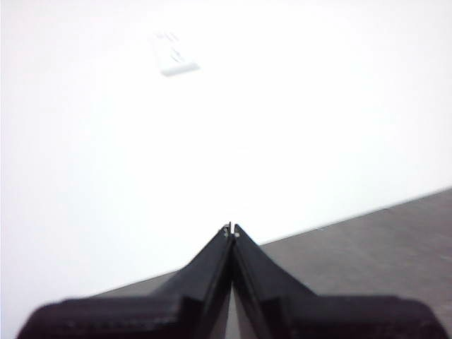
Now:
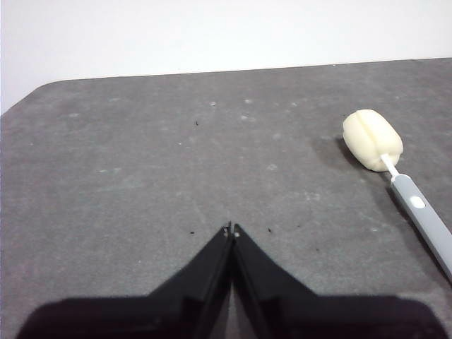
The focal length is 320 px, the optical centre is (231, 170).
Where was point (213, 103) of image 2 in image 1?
hidden
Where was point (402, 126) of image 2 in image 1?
hidden
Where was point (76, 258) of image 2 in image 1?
out of view
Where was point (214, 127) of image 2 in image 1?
out of view
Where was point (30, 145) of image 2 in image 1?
out of view
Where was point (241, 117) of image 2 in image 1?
hidden
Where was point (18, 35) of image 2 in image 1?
[40, 271]
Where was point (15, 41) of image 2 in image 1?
[38, 276]
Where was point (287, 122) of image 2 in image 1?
hidden
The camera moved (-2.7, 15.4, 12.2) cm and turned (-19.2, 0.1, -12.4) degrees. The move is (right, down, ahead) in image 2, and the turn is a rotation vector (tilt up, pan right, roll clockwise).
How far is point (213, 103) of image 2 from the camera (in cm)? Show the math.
Same point in image 1: hidden, so can't triangulate
Depth by eye ≈ 56.8 cm
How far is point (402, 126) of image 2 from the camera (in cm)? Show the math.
Same point in image 1: hidden, so can't triangulate
Depth by eye ≈ 47.0 cm
